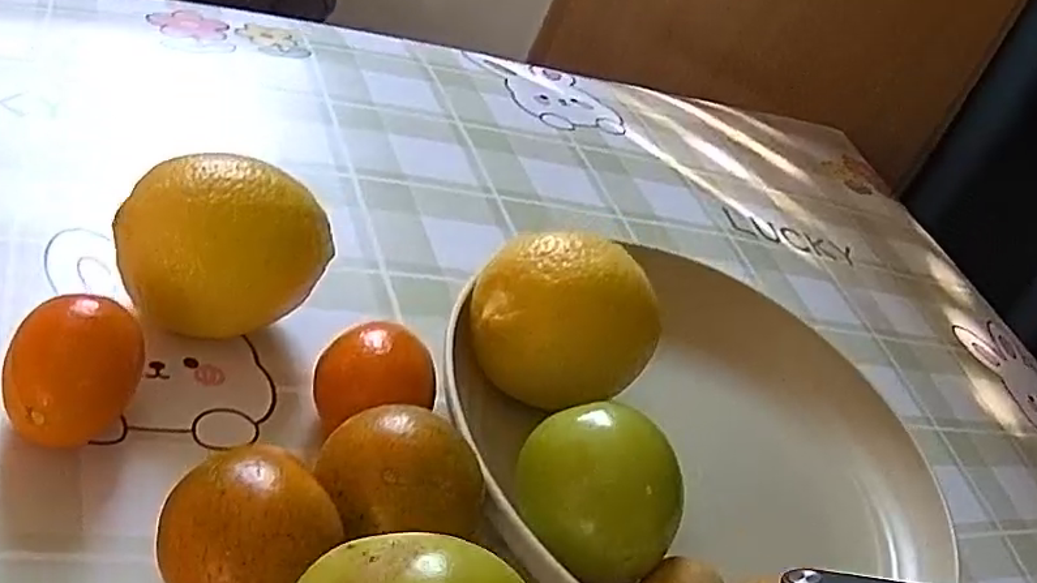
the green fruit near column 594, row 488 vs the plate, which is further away The more distant is the plate.
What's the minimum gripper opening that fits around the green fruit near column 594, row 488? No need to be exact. Something like 2in.
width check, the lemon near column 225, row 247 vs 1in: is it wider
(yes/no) yes
